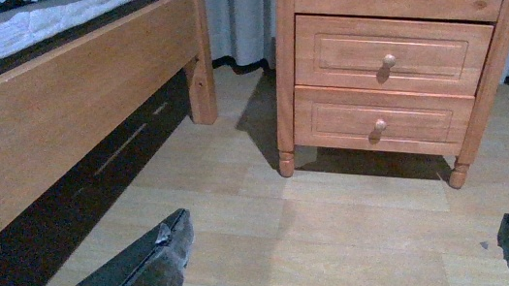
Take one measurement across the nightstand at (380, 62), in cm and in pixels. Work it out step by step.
Real size ≈ 43.0 cm
Edges: (276, 55), (502, 71)
Size in the image = √((502 - 276)² + (71 - 55)²) = 227 px
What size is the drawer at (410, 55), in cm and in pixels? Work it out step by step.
Real size ≈ 35.4 cm
Edges: (296, 49), (484, 60)
Size in the image = √((484 - 296)² + (60 - 49)²) = 188 px
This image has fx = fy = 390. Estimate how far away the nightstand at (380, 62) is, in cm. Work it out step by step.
Distance = focal length × real size / size in the image = 390 × 43.0 / 227 = 73.9 cm
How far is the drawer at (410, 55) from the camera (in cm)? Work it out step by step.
Distance = focal length × real size / size in the image = 390 × 35.4 / 188 = 73.4 cm
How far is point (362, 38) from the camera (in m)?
0.721
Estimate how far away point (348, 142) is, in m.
0.838
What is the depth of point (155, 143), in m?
1.013
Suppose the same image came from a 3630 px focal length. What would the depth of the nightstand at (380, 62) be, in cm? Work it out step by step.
Distance = focal length × real size / size in the image = 3630 × 43.0 / 227 = 687.6 cm
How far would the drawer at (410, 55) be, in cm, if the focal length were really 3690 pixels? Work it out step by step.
Distance = focal length × real size / size in the image = 3690 × 35.4 / 188 = 694.8 cm
